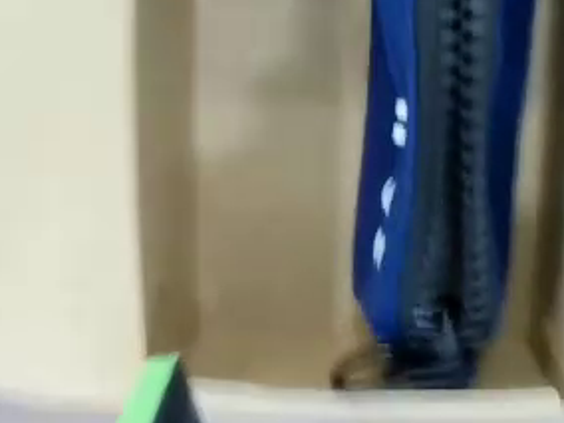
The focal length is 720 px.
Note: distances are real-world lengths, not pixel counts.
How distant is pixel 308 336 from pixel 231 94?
0.429 ft

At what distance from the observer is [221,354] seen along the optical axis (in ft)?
1.15

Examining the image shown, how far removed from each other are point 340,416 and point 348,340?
0.249ft

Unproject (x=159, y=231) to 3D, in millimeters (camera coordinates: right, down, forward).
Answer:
(-54, 9, 315)

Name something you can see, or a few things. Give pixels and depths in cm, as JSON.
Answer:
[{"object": "box", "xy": [261, 108], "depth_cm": 35.4}, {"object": "navy pouch", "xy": [447, 126], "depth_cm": 25.6}]

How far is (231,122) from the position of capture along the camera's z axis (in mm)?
358

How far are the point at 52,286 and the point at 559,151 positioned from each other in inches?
9.26

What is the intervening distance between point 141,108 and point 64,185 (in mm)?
45

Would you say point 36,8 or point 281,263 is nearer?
point 36,8

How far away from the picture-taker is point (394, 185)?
10.55 inches

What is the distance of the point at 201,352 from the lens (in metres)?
0.35

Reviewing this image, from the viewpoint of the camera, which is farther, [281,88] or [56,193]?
[281,88]

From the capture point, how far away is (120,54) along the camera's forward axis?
27.0cm

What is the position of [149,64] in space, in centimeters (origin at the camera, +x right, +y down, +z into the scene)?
(-5.5, -5.9, 28.9)

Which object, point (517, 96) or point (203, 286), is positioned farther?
point (203, 286)

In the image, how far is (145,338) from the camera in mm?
300

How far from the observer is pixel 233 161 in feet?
1.19

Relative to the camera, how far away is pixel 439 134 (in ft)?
0.84
